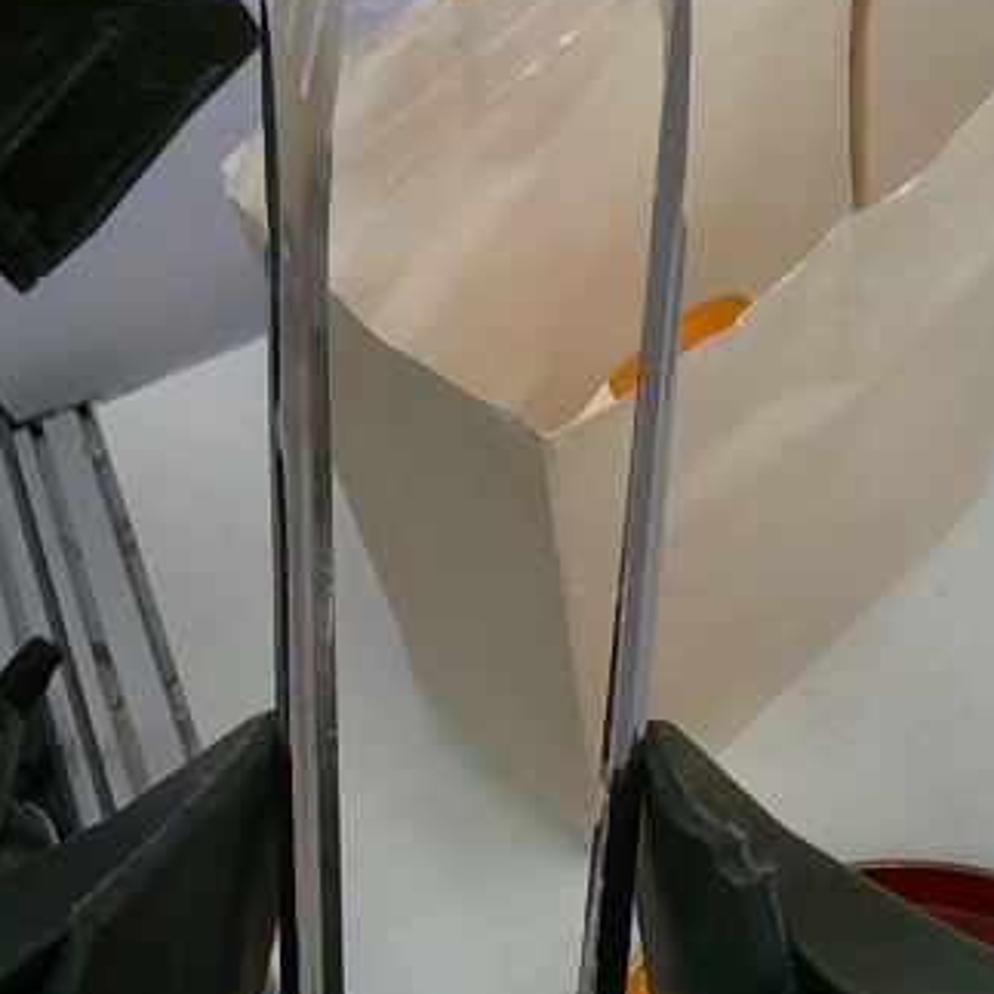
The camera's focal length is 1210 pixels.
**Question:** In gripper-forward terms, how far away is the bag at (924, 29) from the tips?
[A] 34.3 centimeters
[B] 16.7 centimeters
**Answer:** [A] 34.3 centimeters

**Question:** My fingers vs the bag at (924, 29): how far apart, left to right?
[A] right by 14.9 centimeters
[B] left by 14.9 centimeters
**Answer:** [A] right by 14.9 centimeters

